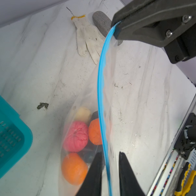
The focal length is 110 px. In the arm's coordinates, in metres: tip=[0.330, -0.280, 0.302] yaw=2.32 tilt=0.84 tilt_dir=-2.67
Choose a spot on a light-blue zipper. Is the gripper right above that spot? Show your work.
Light-blue zipper: at (99, 88)
Where the gripper would land: (84, 144)
Gap right in the image ≈ -0.017 m (measured in the arm's xy plane; from this camera angle, the point appears right of the landing spot)
Gap up in the image ≈ 0.050 m
Image right, in the arm's axes = (cos(yaw), sin(yaw)) = (cos(2.32), sin(2.32)) = (-0.681, 0.732)
Image up, in the arm's axes = (-sin(yaw), cos(yaw)) = (-0.732, -0.681)
Move = gap right * image right + gap up * image up = -0.017 * (-0.681, 0.732) + 0.050 * (-0.732, -0.681) = (-0.025, -0.046) m
New position = tip + move = (0.330, -0.280) + (-0.025, -0.046) = (0.305, -0.326) m
Distance to move = sqrt((-0.025)^2 + (-0.046)^2) = 0.052 m
Lined up (within 0.02 m)? 0.052 >= 0.02, so no
